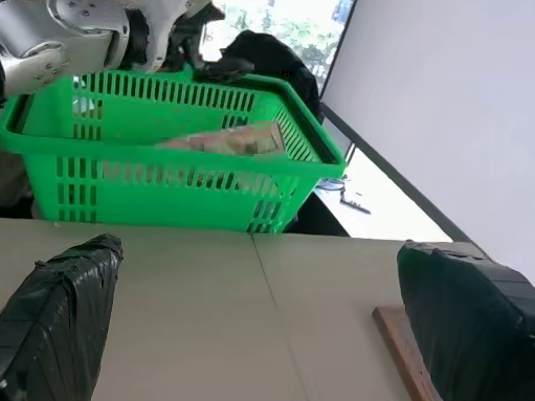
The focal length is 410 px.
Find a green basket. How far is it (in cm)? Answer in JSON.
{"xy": [152, 181], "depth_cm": 47.7}
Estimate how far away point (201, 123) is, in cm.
74.7
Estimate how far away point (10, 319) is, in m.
0.063
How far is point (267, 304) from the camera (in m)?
0.459
